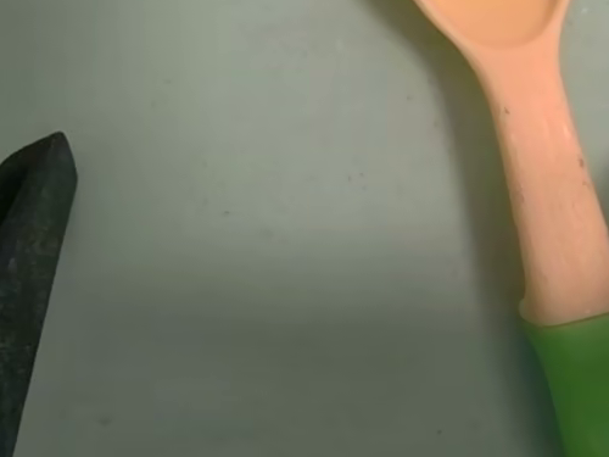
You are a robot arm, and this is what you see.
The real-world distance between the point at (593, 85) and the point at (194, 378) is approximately 8 centimeters.
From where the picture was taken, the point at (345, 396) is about 12 centimeters away.
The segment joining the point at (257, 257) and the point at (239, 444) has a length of 3 centimeters.
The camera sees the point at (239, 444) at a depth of 12 centimeters.
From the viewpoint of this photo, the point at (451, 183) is 12 centimeters away.
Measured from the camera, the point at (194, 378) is 12 centimeters away.
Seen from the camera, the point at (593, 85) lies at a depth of 12 centimeters.
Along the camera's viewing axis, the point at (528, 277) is 12 centimeters out.
